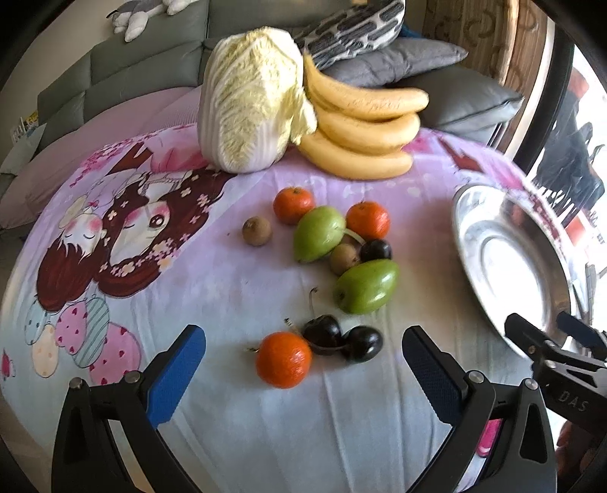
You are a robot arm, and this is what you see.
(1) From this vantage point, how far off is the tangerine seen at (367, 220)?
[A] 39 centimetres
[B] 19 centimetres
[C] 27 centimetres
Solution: [B] 19 centimetres
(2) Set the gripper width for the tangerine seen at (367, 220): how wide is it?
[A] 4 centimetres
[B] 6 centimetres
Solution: [A] 4 centimetres
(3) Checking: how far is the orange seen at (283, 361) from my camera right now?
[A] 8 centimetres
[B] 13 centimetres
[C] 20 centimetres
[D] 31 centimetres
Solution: [B] 13 centimetres
